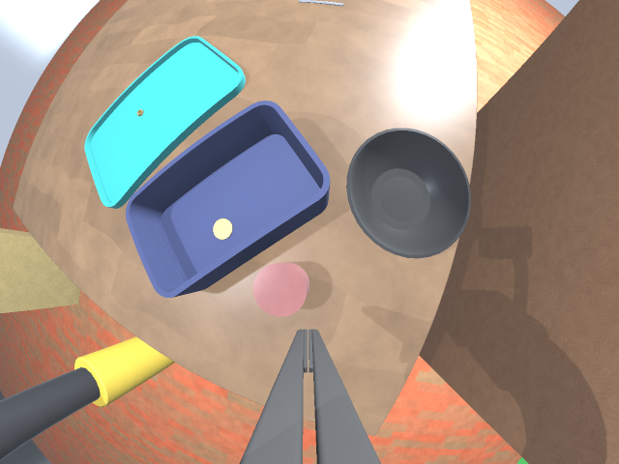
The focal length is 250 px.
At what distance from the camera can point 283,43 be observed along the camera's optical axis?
280 millimetres

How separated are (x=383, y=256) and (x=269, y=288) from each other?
4.66 inches

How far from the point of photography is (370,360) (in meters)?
0.23

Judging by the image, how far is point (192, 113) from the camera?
0.27 m

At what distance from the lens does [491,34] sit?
1068 mm

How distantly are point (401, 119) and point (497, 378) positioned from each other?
487mm

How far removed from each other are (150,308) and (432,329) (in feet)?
2.43

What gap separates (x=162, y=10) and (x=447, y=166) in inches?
25.74

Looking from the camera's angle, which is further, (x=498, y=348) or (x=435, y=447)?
(x=435, y=447)

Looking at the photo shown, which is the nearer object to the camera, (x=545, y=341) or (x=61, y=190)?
(x=545, y=341)

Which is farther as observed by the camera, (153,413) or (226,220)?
(153,413)

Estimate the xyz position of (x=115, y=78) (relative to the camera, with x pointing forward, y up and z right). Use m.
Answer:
(0.302, 0.294, -0.371)

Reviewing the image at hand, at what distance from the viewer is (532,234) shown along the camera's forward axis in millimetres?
363

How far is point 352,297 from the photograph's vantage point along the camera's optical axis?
0.24 meters

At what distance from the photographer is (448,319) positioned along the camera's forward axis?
597 millimetres

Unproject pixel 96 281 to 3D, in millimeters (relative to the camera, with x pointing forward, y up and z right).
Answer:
(260, -73, -312)

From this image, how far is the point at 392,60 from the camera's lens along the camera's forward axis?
0.27m
